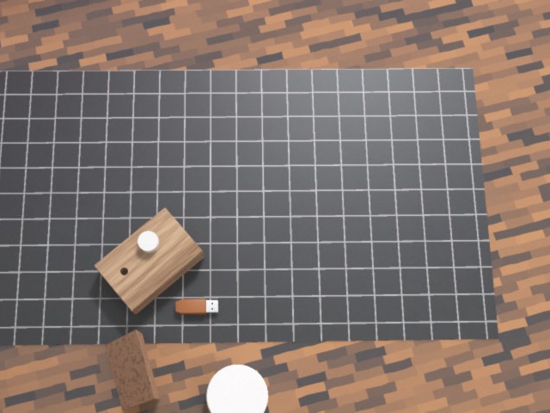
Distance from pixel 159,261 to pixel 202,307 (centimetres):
6 centimetres
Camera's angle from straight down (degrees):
15°
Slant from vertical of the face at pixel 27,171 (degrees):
90°
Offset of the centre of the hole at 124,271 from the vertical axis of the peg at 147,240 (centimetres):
4 centimetres
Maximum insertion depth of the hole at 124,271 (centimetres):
1 centimetre
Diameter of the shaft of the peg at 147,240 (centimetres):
2 centimetres
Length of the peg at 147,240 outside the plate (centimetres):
1 centimetre
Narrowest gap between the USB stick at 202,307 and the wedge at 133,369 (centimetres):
4 centimetres
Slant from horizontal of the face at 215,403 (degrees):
0°
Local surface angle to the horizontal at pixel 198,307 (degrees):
1°
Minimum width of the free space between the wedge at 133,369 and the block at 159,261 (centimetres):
2 centimetres
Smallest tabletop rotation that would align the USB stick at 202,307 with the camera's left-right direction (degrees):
2°
